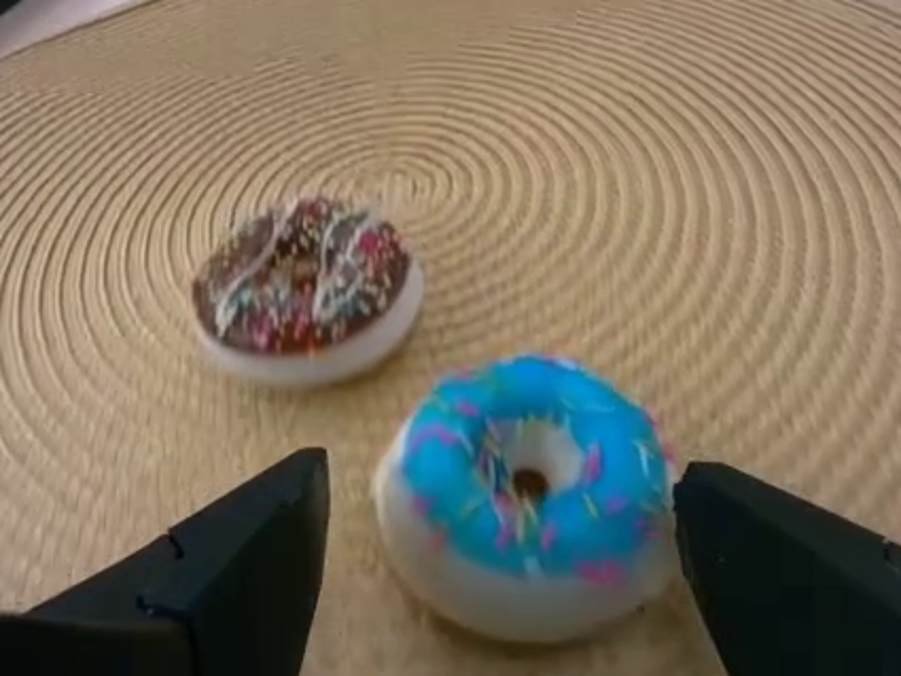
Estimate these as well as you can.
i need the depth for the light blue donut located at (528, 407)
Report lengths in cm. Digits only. 12
